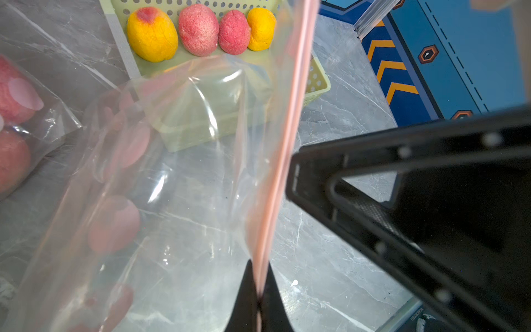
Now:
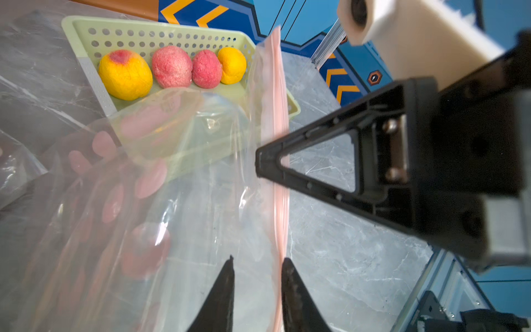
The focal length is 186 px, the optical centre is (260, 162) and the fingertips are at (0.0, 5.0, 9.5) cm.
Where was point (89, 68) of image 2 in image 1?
[116, 26]
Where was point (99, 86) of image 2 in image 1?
[125, 47]
